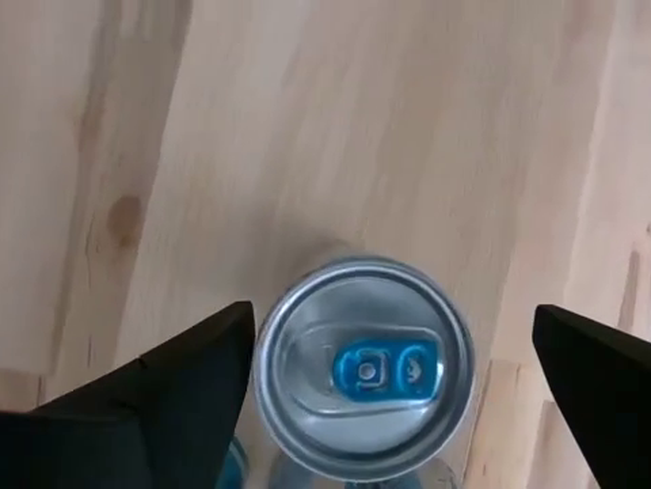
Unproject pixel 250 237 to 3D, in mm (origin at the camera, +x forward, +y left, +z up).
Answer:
(235, 39, 4)

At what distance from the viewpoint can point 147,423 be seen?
63mm

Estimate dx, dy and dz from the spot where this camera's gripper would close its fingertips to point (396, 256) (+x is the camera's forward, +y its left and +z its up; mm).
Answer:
(130, -19, 12)

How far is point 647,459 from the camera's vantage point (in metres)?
0.066

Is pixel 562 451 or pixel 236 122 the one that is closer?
pixel 236 122

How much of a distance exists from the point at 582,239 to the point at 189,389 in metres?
0.291

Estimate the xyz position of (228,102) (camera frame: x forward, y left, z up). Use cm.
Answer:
(23.3, 5.0, 7.4)

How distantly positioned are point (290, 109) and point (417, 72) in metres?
0.072

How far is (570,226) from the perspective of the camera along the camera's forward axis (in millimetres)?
285

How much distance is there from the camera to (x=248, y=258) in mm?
236

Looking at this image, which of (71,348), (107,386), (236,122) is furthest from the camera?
(71,348)

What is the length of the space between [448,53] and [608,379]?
20.7cm

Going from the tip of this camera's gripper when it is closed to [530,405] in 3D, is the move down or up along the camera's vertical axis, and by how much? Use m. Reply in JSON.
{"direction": "down", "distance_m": 0.091}

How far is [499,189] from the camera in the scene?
0.784 ft

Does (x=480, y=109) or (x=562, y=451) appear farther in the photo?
(x=562, y=451)

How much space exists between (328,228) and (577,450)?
23.5 centimetres

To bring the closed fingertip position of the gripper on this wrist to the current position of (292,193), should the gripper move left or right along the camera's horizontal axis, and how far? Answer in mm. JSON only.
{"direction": "left", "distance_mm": 37}

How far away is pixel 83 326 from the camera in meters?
0.277

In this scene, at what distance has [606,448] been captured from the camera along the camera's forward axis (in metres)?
0.076

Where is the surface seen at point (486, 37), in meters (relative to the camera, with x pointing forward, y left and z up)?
(0.237, -0.090, 0.115)

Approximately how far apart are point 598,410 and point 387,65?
0.204m

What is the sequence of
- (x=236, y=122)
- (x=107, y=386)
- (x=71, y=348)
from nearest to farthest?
(x=107, y=386) → (x=236, y=122) → (x=71, y=348)

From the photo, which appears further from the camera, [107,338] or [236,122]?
[107,338]

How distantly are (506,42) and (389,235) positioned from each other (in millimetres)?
127

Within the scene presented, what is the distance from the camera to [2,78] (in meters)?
0.273

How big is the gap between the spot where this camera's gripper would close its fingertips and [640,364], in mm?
51

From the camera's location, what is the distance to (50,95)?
274mm
